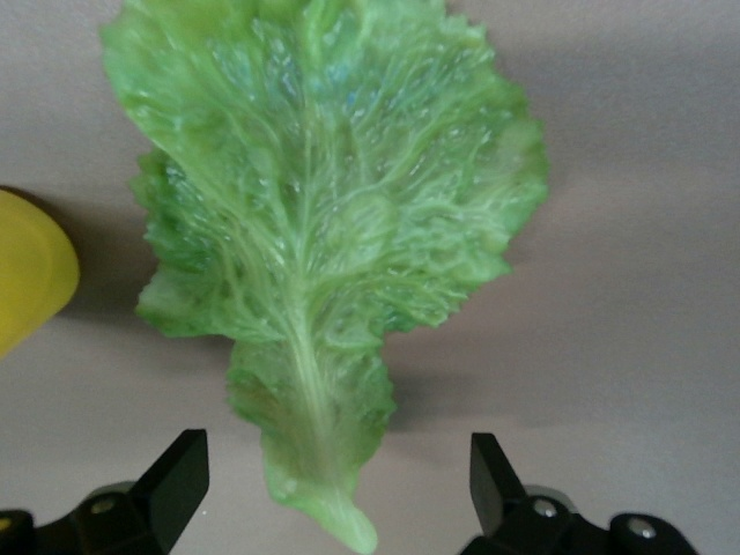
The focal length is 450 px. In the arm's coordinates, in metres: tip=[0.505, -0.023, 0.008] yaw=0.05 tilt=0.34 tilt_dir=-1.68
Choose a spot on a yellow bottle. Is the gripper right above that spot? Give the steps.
Yellow bottle: at (39, 271)
Going straight down, the gripper lands at: (343, 442)
Error right in the picture ~ -0.090 m
Error up in the picture ~ 0.070 m
Picture right, in the arm's axes = (cos(yaw), sin(yaw)) = (cos(0.05), sin(0.05)) = (0.999, 0.050)
Picture up, in the arm's axes = (-sin(yaw), cos(yaw)) = (-0.050, 0.999)
Move = error right * picture right + error up * picture up = -0.090 * (0.999, 0.050) + 0.070 * (-0.050, 0.999) = (-0.093, 0.065) m
New position = tip + move = (0.505, -0.023) + (-0.093, 0.065) = (0.412, 0.042) m
Length of the move = sqrt((-0.093)**2 + 0.065**2) = 0.113 m
Lined up (within 0.02 m)? 0.113 >= 0.02, so no
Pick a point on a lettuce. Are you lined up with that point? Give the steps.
Lettuce: at (342, 174)
Going straight down, the gripper lands at: (343, 442)
Error right in the picture ~ 0.004 m
Error up in the picture ~ 0.099 m
Picture right, in the arm's axes = (cos(yaw), sin(yaw)) = (cos(0.05), sin(0.05)) = (0.999, 0.050)
Picture up, in the arm's axes = (-sin(yaw), cos(yaw)) = (-0.050, 0.999)
Move = error right * picture right + error up * picture up = 0.004 * (0.999, 0.050) + 0.099 * (-0.050, 0.999) = (-0.001, 0.099) m
New position = tip + move = (0.505, -0.023) + (-0.001, 0.099) = (0.504, 0.076) m
Length of the move = sqrt((-0.001)**2 + 0.099**2) = 0.099 m
Lined up (within 0.02 m)? 0.099 >= 0.02, so no
